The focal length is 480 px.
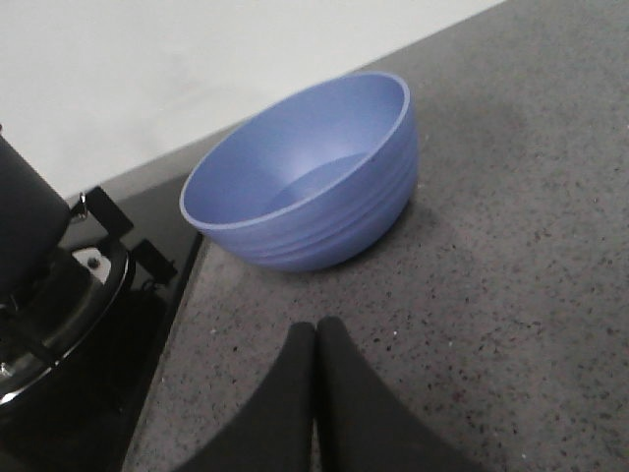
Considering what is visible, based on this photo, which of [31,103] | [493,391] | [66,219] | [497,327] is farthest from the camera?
[31,103]

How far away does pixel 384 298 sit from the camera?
0.832 feet

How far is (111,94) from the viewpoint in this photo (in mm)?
567

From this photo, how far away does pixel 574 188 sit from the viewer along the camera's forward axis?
252mm

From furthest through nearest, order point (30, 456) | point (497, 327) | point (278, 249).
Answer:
1. point (30, 456)
2. point (278, 249)
3. point (497, 327)

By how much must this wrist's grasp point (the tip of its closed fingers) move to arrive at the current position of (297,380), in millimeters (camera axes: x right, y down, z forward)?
(-4, -4, -32)

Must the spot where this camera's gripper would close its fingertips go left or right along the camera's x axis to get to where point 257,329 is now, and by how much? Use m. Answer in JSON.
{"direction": "left", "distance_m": 0.036}

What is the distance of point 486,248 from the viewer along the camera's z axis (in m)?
0.249

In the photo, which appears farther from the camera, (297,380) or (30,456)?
(30,456)

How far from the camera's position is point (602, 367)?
0.590ft

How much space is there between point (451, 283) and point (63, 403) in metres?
0.250

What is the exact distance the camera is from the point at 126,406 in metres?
0.276

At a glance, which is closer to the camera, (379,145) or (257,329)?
(379,145)

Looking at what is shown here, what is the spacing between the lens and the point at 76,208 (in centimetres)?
38.6

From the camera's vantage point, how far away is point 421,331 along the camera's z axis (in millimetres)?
227

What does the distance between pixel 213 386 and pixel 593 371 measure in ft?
0.600

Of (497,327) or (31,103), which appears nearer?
(497,327)

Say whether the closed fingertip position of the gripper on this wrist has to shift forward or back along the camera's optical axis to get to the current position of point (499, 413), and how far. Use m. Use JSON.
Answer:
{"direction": "forward", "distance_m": 0.067}

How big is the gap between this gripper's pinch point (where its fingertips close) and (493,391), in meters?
0.106

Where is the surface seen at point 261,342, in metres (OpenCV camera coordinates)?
(-0.032, 0.066, 0.272)

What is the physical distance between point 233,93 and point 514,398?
0.479 metres

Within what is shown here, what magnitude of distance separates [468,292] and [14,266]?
0.925ft

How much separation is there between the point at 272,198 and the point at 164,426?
0.164 m

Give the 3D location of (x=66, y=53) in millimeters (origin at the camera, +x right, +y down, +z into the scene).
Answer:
(-279, -191, 538)

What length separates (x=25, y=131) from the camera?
1.934ft

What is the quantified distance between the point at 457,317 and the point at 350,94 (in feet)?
0.552

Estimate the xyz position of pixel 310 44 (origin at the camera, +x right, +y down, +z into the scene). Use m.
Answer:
(-0.009, -0.203, 0.542)
